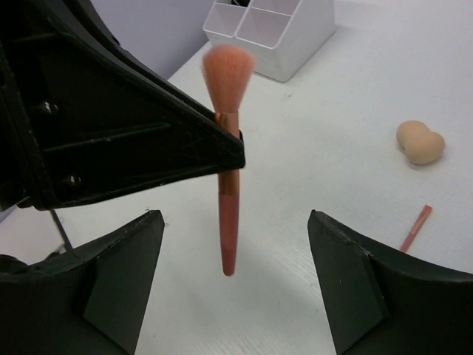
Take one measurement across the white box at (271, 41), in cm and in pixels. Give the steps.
True span: about 20.9 cm
Opposite edges: (210, 41), (325, 41)
Apparent span = 325 - 210 = 115 px
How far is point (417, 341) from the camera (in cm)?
6.1
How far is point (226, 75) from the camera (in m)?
0.123
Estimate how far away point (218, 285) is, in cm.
34.5
